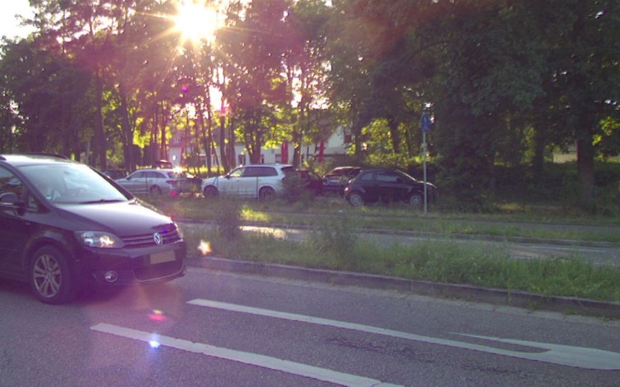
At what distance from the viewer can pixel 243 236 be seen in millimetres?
10339

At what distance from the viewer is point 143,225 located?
7.15m

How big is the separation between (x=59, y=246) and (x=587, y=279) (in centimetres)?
538

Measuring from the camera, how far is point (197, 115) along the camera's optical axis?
1995 inches

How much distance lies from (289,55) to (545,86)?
3077 cm

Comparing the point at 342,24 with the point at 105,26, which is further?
the point at 105,26

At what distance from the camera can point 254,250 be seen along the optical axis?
9.36 meters

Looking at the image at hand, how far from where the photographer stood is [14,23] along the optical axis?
51806mm

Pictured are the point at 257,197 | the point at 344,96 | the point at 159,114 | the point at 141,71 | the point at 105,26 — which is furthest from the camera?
the point at 159,114

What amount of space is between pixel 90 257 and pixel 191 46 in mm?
40322

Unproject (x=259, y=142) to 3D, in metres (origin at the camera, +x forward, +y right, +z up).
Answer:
(48.06, -3.65, 3.47)

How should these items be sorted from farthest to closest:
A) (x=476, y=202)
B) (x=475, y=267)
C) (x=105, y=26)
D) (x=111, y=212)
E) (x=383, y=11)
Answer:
(x=105, y=26) > (x=476, y=202) > (x=383, y=11) > (x=475, y=267) > (x=111, y=212)

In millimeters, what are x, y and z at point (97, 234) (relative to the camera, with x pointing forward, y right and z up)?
(6747, -2184, -429)

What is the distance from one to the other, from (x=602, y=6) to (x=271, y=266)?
17.6 meters

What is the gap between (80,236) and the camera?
6.70 metres

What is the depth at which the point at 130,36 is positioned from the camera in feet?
147

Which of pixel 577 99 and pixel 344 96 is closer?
pixel 577 99

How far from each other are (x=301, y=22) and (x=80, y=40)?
1613cm

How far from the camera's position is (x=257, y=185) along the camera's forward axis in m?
30.5

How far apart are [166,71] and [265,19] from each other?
7605 mm

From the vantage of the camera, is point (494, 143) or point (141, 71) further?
point (141, 71)

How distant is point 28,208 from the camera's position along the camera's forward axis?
6884 millimetres

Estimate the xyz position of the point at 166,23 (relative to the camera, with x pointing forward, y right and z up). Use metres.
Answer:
(44.92, -9.72, 11.31)
